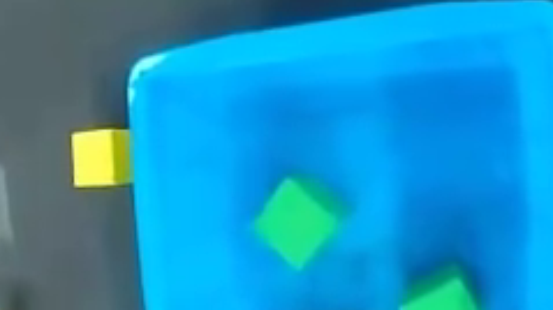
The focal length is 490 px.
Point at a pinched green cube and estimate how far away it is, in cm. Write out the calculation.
Location: (304, 211)
Endpoints: (271, 194), (324, 242)
Size in pixels = √((324 - 271)² + (242 - 194)²) = 72 px
Physical size ≈ 3.1 cm
Depth = focal length · physical size / size in pixels = 490 · 3.1 / 72 = 21.1 cm
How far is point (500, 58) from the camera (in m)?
0.185
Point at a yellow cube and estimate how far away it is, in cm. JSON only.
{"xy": [98, 151], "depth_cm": 25.5}
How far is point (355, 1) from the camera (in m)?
0.228
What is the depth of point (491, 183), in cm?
20.6
